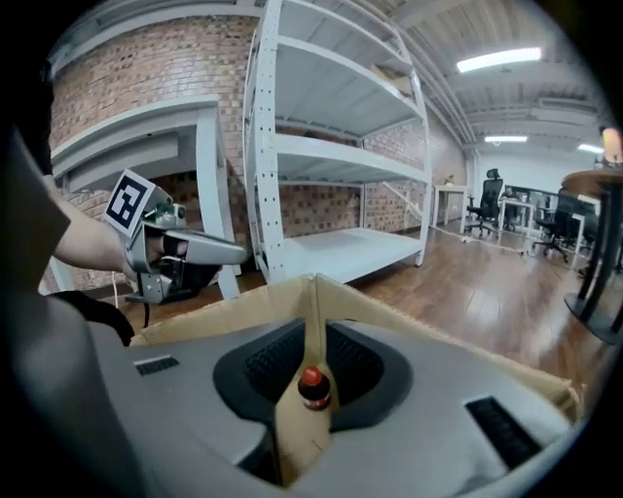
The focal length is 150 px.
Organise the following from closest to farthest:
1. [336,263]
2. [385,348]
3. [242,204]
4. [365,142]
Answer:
[385,348], [336,263], [242,204], [365,142]

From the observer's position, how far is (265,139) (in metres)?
0.30

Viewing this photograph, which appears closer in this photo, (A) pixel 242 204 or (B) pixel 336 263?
(B) pixel 336 263

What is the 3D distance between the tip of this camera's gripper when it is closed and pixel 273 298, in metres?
0.15

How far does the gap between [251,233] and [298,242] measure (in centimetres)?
29.9

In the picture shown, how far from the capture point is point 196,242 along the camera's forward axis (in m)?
0.15

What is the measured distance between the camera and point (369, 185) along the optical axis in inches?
51.64

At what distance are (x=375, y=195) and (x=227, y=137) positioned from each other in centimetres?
135.5

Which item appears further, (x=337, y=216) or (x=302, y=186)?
(x=337, y=216)

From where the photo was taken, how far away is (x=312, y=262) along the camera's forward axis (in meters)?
0.61

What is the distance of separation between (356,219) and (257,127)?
1.17 metres

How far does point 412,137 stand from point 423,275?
1.95 metres

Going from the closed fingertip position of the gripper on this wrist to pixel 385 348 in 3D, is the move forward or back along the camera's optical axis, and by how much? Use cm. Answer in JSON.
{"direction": "back", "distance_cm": 4.5}

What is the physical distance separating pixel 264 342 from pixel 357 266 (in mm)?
537

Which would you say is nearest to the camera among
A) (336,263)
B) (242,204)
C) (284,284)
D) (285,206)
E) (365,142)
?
(284,284)

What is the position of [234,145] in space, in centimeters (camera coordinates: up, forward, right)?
(63.6, 75.7, -48.5)

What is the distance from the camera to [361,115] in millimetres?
727

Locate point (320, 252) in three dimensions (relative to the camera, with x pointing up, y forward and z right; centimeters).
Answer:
(-3.2, 72.6, 4.8)

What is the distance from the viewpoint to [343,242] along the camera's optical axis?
87.6 cm

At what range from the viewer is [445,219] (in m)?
2.45

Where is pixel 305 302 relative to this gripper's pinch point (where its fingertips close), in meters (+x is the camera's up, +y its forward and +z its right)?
(-0.057, 0.165, -0.004)

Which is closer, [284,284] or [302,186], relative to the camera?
[284,284]

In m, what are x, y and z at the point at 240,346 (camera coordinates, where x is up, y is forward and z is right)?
(-0.053, 0.064, -0.037)

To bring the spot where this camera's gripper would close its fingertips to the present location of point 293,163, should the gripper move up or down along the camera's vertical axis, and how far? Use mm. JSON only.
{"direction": "up", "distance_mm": 339}

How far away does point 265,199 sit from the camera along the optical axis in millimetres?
339

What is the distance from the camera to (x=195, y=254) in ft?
0.49

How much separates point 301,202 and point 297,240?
29.4 centimetres
